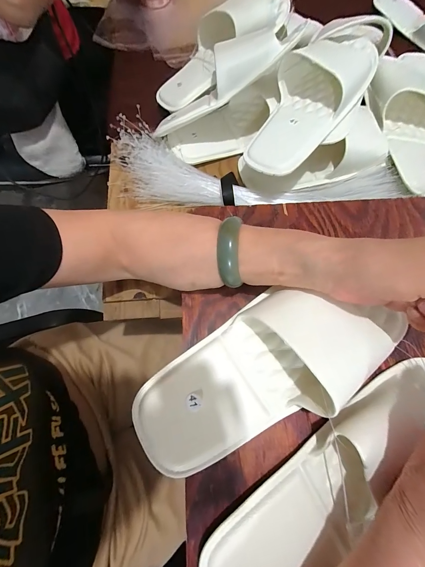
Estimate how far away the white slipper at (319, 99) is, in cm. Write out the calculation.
Edge pixels: (344, 41), (271, 175)
Actual size across the view ~ 20.8 cm
Apparent size = sqrt((344 - 271)**2 + (175 - 41)**2) = 153 px
Focal length ~ 270 px
Depth = focal length * actual size / apparent size = 270 * 20.8 / 153 = 36.7 cm
